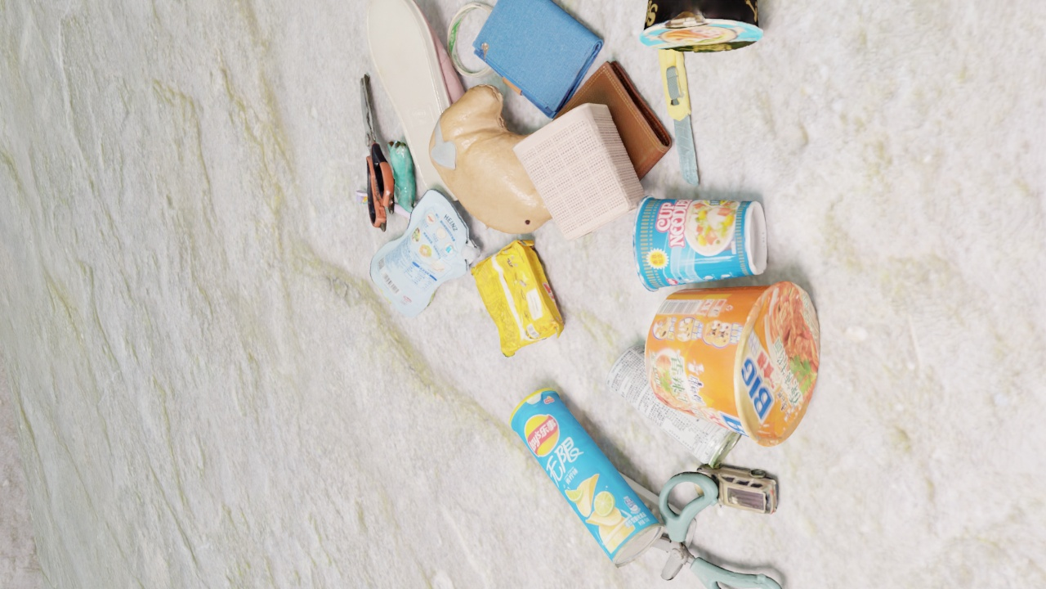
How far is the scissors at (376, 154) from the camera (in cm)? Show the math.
Edges: (369, 77), (378, 228)
Physical size across the line of sight ~ 20.5 cm
Size in pixels = sqrt((378 - 369)**2 + (228 - 77)**2) = 151 px
Focal length ~ 750 px
Depth = focal length * physical size / size in pixels = 750 * 20.5 / 151 = 101.8 cm
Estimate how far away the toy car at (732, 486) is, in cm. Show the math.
Edges: (696, 470), (777, 482)
Physical size across the line of sight ~ 8.6 cm
Size in pixels = sqrt((777 - 696)**2 + (482 - 470)**2) = 82 px
Depth = focal length * physical size / size in pixels = 750 * 8.6 / 82 = 78.7 cm
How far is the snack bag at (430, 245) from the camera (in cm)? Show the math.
Edges: (460, 214), (388, 302)
Physical size across the line of sight ~ 15.2 cm
Size in pixels = sqrt((460 - 388)**2 + (302 - 214)**2) = 114 px
Depth = focal length * physical size / size in pixels = 750 * 15.2 / 114 = 100.0 cm
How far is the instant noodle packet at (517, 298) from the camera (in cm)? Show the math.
Edges: (500, 249), (537, 342)
Physical size across the line of sight ~ 12.3 cm
Size in pixels = sqrt((537 - 500)**2 + (342 - 249)**2) = 100 px
Depth = focal length * physical size / size in pixels = 750 * 12.3 / 100 = 92.2 cm
